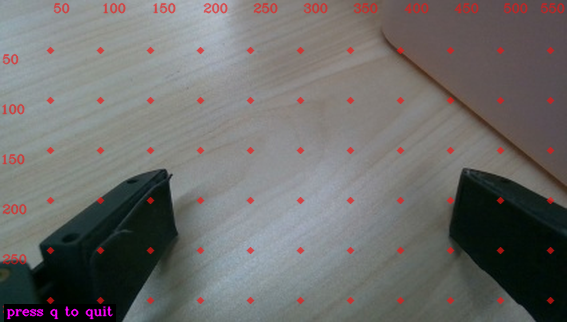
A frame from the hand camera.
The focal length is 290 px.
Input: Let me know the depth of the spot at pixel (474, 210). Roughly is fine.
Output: 3 inches
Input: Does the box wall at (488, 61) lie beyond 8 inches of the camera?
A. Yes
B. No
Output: B
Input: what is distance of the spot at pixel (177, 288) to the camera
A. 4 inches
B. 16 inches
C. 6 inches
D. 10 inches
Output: A
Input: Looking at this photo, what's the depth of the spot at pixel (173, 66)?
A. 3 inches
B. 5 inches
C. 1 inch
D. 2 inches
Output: B
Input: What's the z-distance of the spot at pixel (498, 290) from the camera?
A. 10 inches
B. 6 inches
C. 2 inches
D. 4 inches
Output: D
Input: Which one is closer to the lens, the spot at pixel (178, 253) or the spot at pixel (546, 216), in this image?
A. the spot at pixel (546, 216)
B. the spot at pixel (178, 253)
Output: A
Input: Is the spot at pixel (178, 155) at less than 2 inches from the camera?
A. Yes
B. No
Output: B
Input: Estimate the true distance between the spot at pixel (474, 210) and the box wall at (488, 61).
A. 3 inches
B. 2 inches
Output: B
